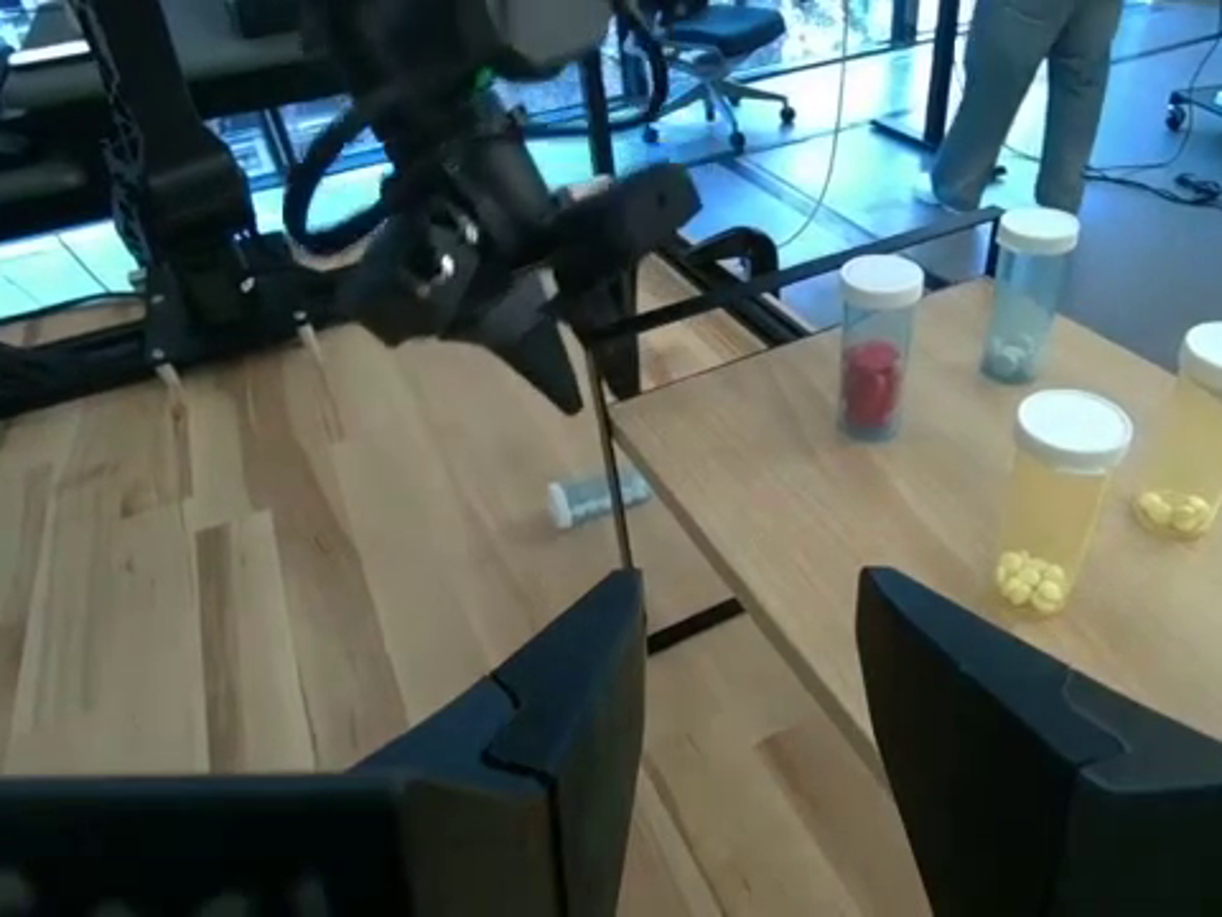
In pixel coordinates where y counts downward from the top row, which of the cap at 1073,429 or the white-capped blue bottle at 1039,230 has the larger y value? The cap
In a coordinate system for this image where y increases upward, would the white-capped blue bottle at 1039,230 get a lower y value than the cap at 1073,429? No
